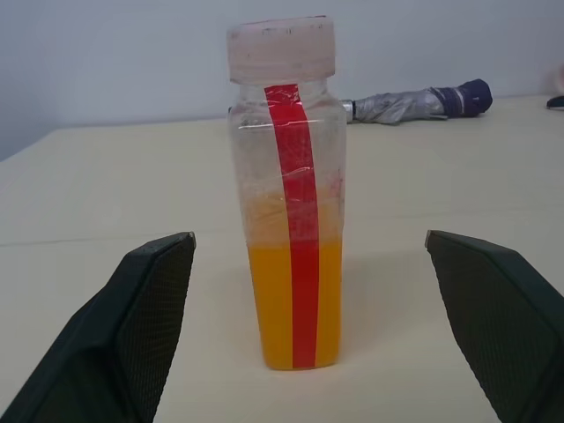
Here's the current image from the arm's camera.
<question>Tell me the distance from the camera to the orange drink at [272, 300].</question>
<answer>159 millimetres</answer>
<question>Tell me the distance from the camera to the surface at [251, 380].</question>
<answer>179 millimetres</answer>
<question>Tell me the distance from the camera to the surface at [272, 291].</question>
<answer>157 millimetres</answer>
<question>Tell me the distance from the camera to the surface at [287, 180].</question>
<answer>135 millimetres</answer>
